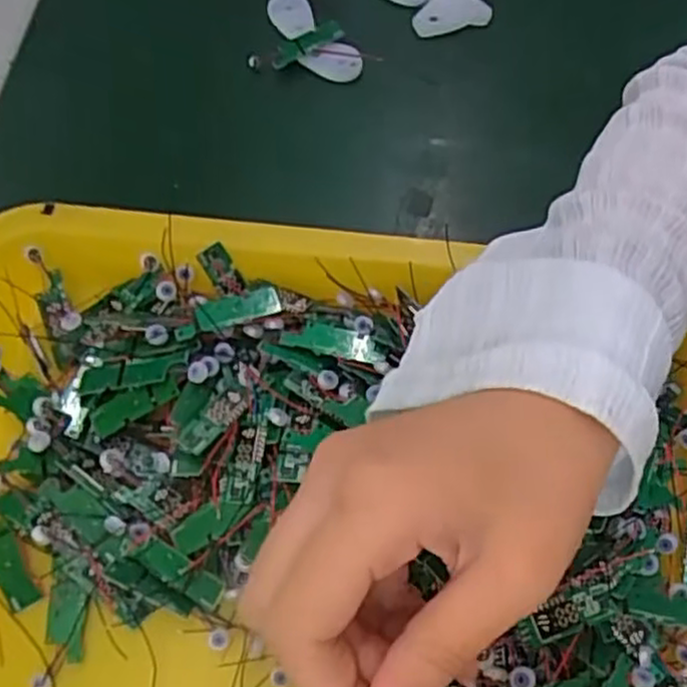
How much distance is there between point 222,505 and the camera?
28.1cm

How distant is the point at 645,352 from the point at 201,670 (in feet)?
0.64

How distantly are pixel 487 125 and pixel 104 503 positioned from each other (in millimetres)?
259

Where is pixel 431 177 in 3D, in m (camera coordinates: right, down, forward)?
(0.045, -0.083, 0.375)

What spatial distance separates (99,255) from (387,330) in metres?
0.13

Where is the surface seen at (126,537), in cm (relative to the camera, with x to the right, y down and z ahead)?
(-8.0, 7.3, 28.8)

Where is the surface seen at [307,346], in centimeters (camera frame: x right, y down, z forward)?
(-1.3, 0.2, 30.2)

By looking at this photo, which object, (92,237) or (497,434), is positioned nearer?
(497,434)

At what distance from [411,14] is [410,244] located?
17.7cm

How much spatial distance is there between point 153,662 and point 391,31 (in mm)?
329

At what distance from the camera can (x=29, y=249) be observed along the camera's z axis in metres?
0.33

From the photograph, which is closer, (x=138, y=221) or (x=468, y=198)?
(x=138, y=221)

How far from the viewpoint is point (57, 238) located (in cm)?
33.6

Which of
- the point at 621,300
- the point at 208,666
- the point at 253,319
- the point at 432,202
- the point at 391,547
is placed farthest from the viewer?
the point at 432,202

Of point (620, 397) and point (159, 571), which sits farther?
point (159, 571)

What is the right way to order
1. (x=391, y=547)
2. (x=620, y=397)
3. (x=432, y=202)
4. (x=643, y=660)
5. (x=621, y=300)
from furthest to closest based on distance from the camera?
1. (x=432, y=202)
2. (x=643, y=660)
3. (x=621, y=300)
4. (x=620, y=397)
5. (x=391, y=547)

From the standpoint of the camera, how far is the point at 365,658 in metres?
0.18

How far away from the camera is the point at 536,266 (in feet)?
0.79

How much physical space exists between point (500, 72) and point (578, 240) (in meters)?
0.19

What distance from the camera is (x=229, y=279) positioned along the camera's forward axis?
0.33 m

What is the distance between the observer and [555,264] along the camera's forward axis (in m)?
0.24

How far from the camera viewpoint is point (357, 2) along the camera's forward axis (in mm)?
429

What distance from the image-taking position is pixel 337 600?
0.551 ft
